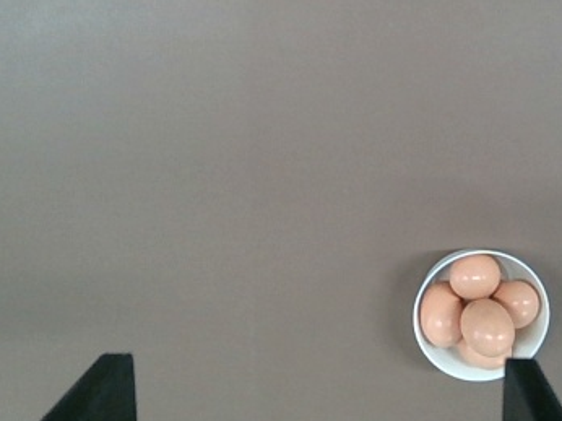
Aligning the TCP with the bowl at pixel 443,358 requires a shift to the right.
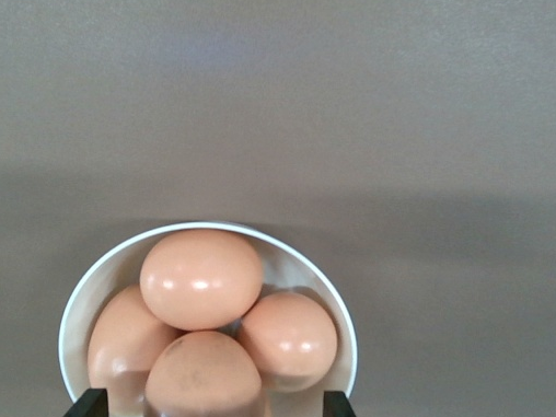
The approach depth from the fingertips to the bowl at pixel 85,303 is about 1.6 centimetres.
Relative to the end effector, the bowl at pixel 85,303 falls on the left.
